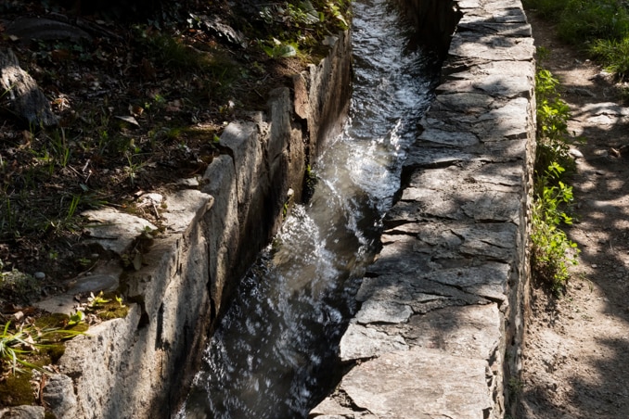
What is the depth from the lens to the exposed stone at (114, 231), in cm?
298.0
